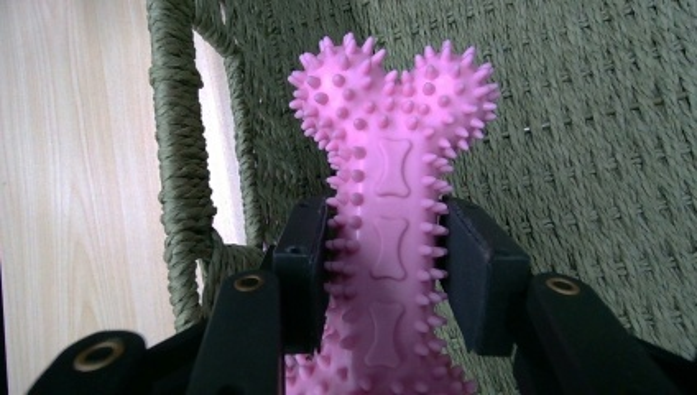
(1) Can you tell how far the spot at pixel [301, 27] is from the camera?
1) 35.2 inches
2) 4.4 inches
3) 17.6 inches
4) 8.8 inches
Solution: 4
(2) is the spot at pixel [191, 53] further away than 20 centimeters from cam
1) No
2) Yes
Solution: 1
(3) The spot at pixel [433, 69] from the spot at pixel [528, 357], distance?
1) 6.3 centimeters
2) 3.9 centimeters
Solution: 1
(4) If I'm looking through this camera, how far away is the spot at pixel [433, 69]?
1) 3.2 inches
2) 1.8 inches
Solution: 1
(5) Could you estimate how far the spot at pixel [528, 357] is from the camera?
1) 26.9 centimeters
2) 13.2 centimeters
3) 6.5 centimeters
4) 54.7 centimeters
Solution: 3
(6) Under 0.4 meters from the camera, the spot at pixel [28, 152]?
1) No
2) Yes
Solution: 2
